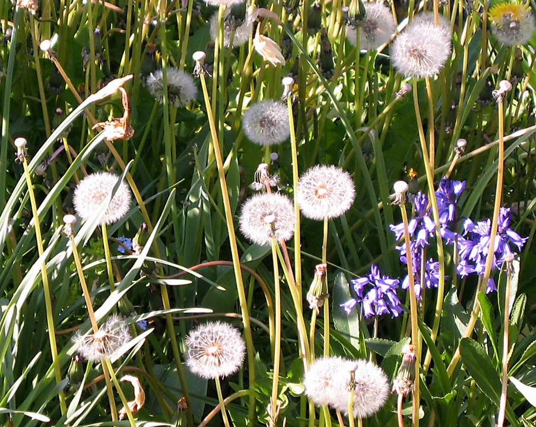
> what is distance of pixel (378,12) to the camera
Measure in centimetres.
90.5
> closer to camera: the dandelion stem at (46,287) or the purple bluebell cluster at (423,238)?
dandelion stem
> Out of pixel (410,137) and the dandelion seed head at (422,47), which one is the farther away?
pixel (410,137)
> Which is nearer to us in this shot, pixel (484,132) or the green plant stem at (492,238)?
green plant stem at (492,238)
> How much distance separates the camera from the bluebell flower at (375,295)? Measure in centimetres.
73.1
> I want to know how far pixel (390,268) is from the camera. Measure in centimetres.
82.8
